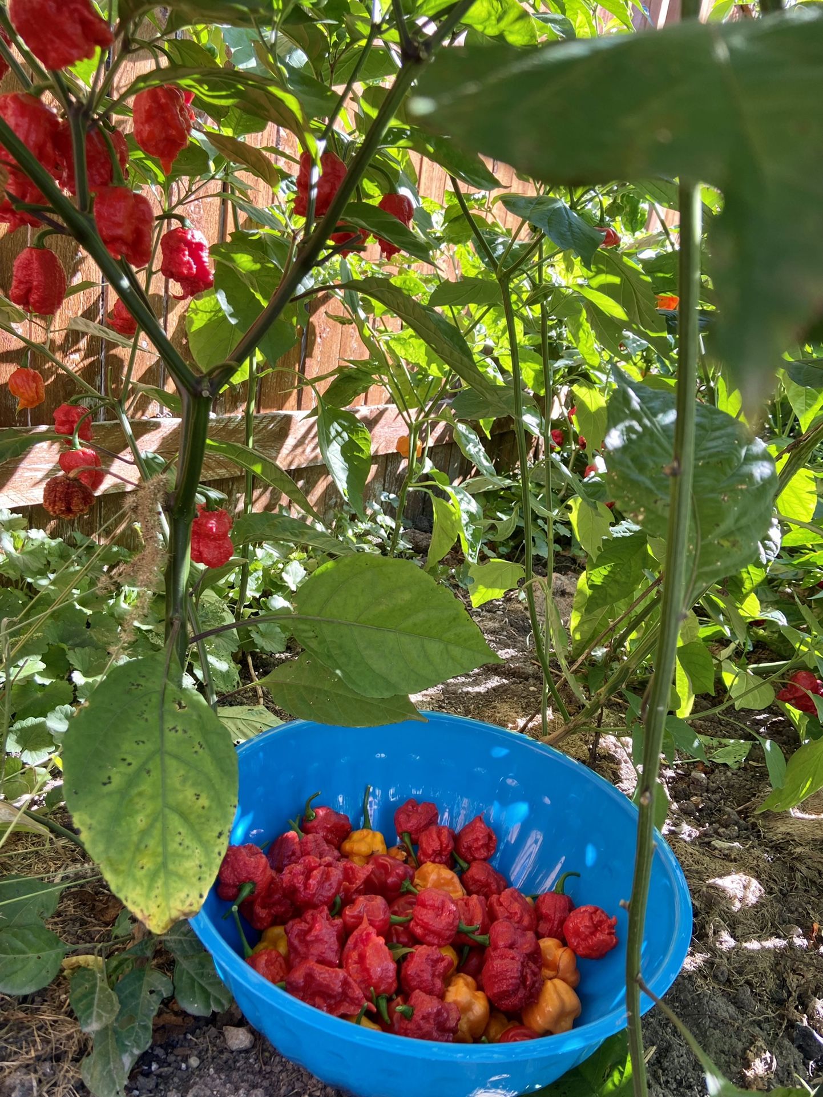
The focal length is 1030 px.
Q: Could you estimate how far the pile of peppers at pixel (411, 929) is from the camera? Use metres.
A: About 0.681 m.
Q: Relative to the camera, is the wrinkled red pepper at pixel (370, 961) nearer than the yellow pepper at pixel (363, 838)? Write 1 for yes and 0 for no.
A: 1
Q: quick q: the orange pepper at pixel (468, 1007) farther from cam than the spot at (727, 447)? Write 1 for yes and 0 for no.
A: 1
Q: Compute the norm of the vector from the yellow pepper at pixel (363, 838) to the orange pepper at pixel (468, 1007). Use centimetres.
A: They're about 15.1 cm apart.
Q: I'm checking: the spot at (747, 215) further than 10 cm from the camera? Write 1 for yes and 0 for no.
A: 1
